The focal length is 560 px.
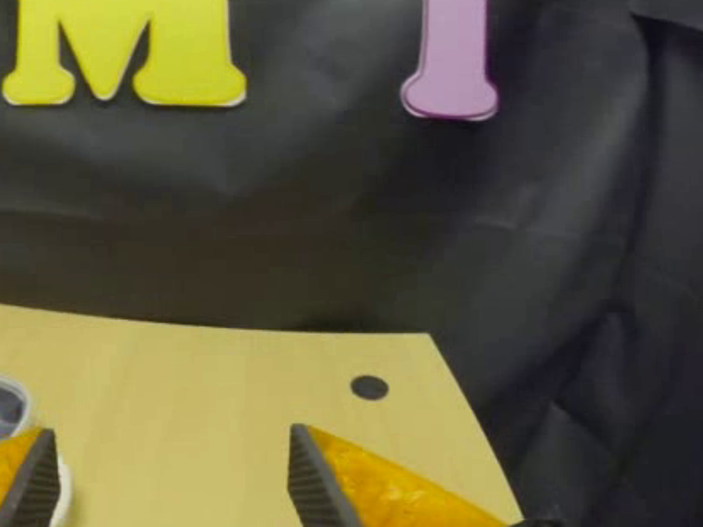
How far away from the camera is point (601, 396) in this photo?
1.040 metres

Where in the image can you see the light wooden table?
(188, 476)

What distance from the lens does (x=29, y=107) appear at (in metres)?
0.718

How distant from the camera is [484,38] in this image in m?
0.795

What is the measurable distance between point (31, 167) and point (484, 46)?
2.434 ft

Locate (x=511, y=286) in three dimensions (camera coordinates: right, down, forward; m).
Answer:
(0.288, 0.044, 0.966)

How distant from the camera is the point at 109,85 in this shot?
728 millimetres

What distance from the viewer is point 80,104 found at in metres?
0.731

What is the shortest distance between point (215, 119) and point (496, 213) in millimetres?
478

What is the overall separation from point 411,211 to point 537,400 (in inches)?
21.32

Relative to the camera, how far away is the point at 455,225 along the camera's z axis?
2.962ft

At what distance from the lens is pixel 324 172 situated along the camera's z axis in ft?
2.722

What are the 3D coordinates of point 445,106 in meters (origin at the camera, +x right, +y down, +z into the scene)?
(0.156, -0.266, 0.824)

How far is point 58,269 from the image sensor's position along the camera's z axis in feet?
2.686

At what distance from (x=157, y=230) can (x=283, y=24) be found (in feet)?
1.328
